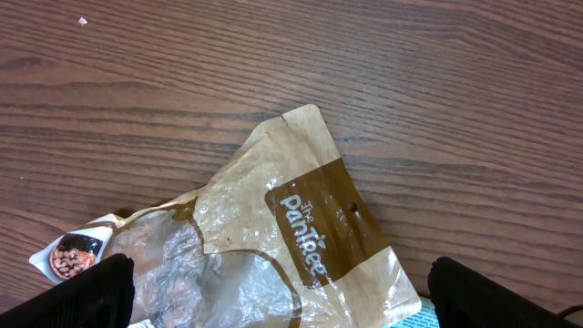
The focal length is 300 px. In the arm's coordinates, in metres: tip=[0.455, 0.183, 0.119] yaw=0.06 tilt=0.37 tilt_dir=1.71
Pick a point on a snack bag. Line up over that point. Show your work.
Snack bag: pixel (261, 253)
Spot straight below the gripper: (293, 208)
Offset right in the picture: about -0.021 m
Offset up in the picture: about -0.032 m
Picture right, in the arm's axes = (cos(yaw), sin(yaw)) = (cos(0.06), sin(0.06)) = (0.998, 0.060)
Picture up, in the arm's axes = (-sin(yaw), cos(yaw)) = (-0.060, 0.998)
Move = offset right * picture right + offset up * picture up = -0.021 * (0.998, 0.060) + (-0.032) * (-0.060, 0.998) = (-0.019, -0.033) m
New position = tip + move = (0.455, 0.183) + (-0.019, -0.033) = (0.436, 0.150) m
Length of the move = sqrt((-0.019)^2 + (-0.033)^2) = 0.038 m
Already lined up (within 0.02 m)? 0.038 >= 0.02, so no
